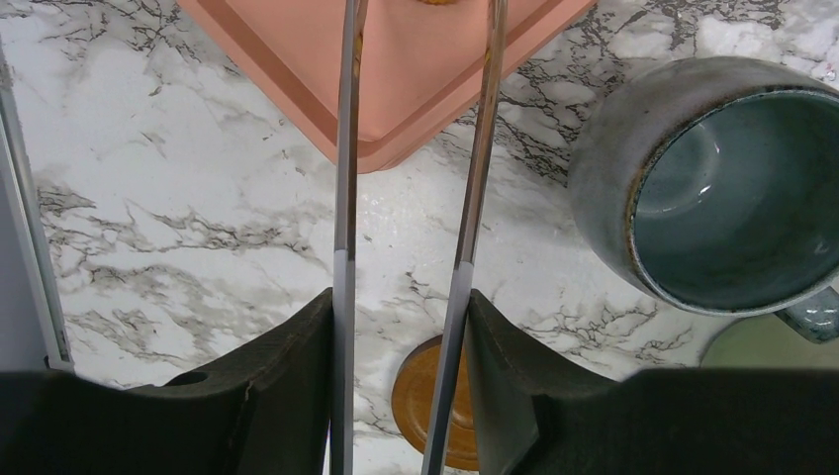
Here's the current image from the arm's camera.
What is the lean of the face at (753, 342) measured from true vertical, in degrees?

12°.

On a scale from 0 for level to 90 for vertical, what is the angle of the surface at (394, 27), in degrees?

1°.

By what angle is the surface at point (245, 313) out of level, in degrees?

0°.

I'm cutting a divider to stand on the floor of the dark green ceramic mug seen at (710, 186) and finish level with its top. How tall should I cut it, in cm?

8.0 cm.

